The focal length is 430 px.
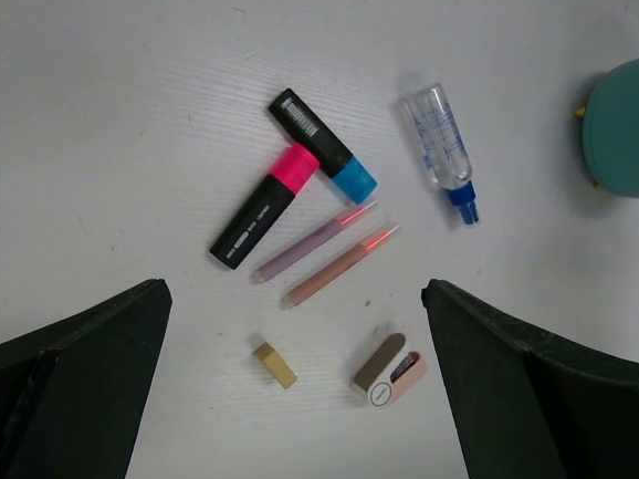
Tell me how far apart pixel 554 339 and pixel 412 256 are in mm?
304

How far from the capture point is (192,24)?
30.1 centimetres

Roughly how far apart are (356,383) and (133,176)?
9.59 inches

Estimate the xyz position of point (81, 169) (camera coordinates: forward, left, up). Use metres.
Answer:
(0.279, 0.156, 0.046)

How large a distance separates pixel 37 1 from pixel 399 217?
0.992ft

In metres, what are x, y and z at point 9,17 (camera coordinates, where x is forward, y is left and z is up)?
(0.257, 0.188, 0.134)

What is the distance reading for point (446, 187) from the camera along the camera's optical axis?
0.387 metres

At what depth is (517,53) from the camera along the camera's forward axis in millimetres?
429

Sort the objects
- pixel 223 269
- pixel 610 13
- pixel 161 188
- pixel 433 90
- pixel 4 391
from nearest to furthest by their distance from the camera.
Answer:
pixel 4 391
pixel 161 188
pixel 223 269
pixel 433 90
pixel 610 13

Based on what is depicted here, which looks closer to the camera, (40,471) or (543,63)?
(40,471)

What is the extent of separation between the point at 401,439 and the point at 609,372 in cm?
37.7

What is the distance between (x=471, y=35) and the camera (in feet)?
1.323

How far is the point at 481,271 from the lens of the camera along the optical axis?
43.1 centimetres

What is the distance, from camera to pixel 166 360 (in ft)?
1.021

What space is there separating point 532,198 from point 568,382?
430mm

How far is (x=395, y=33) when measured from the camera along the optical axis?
0.369 metres

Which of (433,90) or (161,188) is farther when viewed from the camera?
(433,90)

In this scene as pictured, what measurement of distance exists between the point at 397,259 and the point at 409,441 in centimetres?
17.8

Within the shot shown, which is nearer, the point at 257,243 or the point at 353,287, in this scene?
the point at 257,243

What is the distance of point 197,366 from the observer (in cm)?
32.1

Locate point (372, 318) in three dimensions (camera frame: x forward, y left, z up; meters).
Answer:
(0.382, -0.046, -0.069)

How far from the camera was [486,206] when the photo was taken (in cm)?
42.7

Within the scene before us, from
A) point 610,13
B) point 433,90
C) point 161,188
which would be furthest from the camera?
point 610,13
